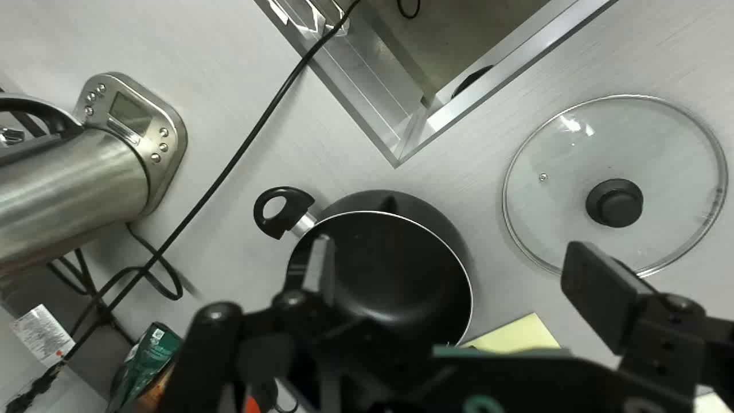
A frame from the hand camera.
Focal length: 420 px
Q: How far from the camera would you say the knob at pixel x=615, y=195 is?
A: 475 millimeters
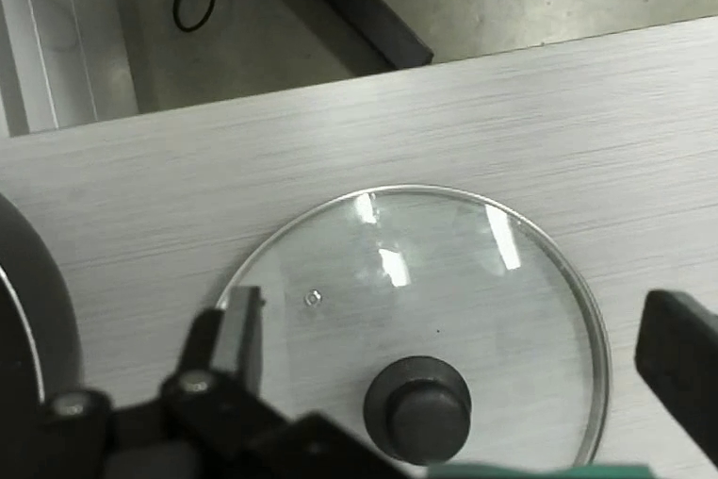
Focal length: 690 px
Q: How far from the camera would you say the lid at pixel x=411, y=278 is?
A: 401 millimeters
